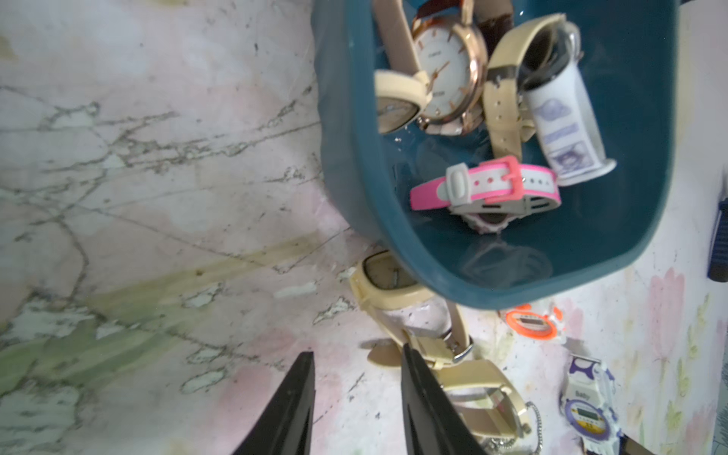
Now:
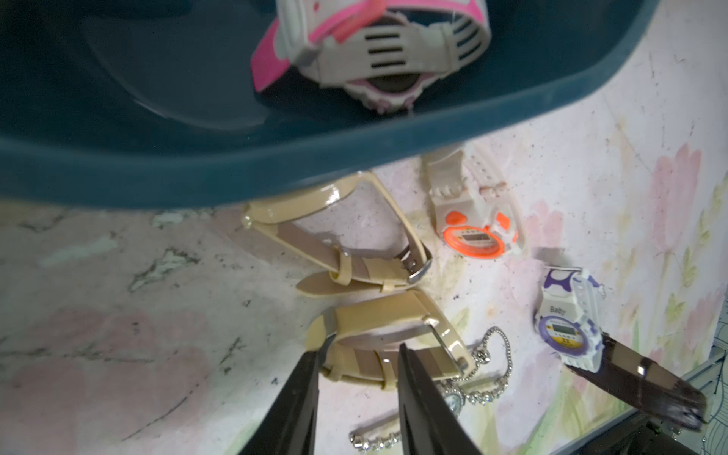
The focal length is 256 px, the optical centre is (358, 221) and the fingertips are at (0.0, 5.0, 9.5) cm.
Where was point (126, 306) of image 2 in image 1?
[308, 334]
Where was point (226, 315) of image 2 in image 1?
[360, 352]
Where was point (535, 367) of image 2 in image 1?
[559, 450]
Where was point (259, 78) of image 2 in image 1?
[417, 203]
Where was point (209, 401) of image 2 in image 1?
[335, 422]
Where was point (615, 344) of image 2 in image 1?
[627, 439]
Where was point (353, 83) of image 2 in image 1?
[470, 214]
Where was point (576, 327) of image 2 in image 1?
[599, 413]
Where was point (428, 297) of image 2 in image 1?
[495, 366]
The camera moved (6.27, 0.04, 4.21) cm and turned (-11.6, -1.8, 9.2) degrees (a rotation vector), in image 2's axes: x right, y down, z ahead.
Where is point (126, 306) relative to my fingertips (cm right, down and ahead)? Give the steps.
Match in image 1: (308, 334)
Lens distortion: small
Without the rotation = (308, 334) rotated by (11.6, 1.8, -9.2) degrees = (333, 282)
Disparity in x = 333 − 126 = 207 px
Pixels from centre = 333 − 358 = -25 px
Depth = (focal length × move right − pixels from centre × move ahead) ÷ disparity = (256 × 6.27 − (-25) × 4.21) ÷ 207 = (1605.12 − (-105.25)) ÷ 207 = 1710.37 ÷ 207 = 8.3 cm
Right of the camera ≈ -7.6 cm
Down from the camera ≈ 2.6 cm
From the fingertips = (right, down, depth) − fingertips = (-7.6, 2.6, 8.3) − (0.0, 5.0, 9.5) = (-7.6, -2.4, -1.2) cm
Between the fingers? no
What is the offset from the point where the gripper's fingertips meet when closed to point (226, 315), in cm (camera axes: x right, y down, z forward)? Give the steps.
Match in image 1: (360, 352)
Lens distortion: small
Without the rotation = (360, 352) rotated by (11.6, 1.8, -9.2) degrees = (383, 290)
Disparity in x = 383 − 226 = 157 px
Pixels from centre = 383 − 358 = 25 px
Depth = (focal length × move right − pixels from centre × move ahead) ÷ disparity = (256 × 6.27 − 25 × 4.21) ÷ 157 = (1605.12 − 105.25) ÷ 157 = 1499.87 ÷ 157 = 9.6 cm
Right of the camera ≈ -5.0 cm
Down from the camera ≈ 3.3 cm
From the fingertips = (right, down, depth) − fingertips = (-5.0, 3.3, 9.6) − (0.0, 5.0, 9.5) = (-5.0, -1.7, 0.1) cm
Between the fingers? maybe
